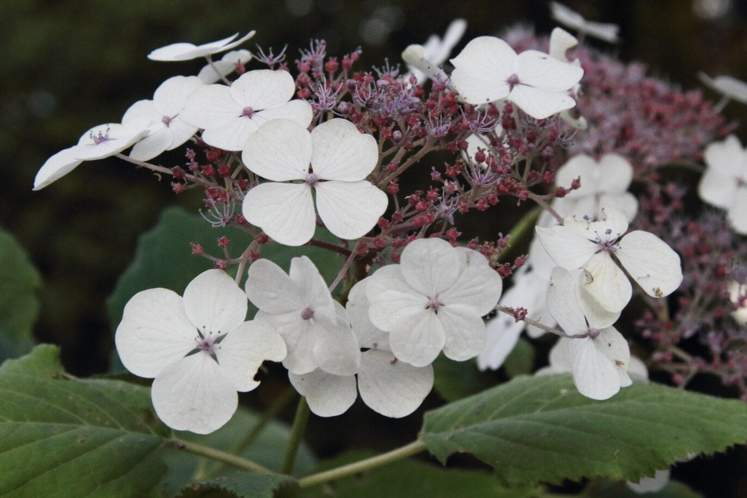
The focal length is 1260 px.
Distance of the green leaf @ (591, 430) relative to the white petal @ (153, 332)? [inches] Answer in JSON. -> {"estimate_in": 4}
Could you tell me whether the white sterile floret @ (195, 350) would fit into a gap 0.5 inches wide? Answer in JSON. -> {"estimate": false}
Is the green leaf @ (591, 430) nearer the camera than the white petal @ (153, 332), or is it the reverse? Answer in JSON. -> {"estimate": "white petal"}
